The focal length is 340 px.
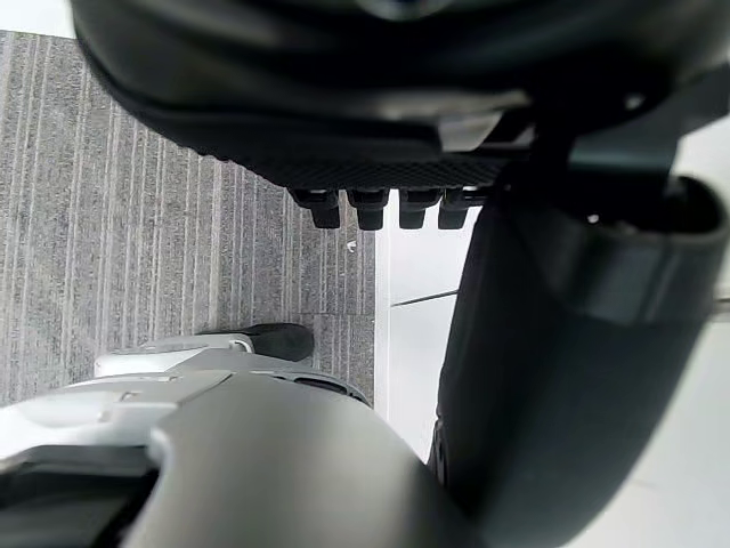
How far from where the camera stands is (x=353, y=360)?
62.0cm

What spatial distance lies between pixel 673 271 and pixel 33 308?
0.74 metres

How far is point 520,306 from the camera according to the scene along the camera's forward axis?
0.05 metres

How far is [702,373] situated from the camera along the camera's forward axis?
125 mm

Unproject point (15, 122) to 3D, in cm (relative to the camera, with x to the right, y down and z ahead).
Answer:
(-56.8, -25.5, 50.6)

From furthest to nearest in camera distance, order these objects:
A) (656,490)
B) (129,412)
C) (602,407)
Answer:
(656,490) → (129,412) → (602,407)

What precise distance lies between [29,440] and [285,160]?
11.0cm

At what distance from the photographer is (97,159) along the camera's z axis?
21.15 inches

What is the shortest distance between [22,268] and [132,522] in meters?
0.69

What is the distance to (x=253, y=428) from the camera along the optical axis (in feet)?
0.23

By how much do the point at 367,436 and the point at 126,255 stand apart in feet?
2.04

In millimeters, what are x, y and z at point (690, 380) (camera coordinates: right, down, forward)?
(119, 36, 130)

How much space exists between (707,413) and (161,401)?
179 millimetres

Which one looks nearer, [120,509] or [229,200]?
[120,509]

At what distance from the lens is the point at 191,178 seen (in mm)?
570

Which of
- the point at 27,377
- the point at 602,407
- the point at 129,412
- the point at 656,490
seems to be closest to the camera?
the point at 602,407

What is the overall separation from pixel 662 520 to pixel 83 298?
0.70m

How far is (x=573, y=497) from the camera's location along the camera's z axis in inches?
2.09

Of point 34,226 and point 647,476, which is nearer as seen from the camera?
point 647,476

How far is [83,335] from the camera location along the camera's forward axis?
0.52m

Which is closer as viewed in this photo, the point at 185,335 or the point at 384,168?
the point at 384,168

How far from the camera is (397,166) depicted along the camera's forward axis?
0.207ft

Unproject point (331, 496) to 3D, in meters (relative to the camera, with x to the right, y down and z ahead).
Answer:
(-0.009, 0.037, 0.061)
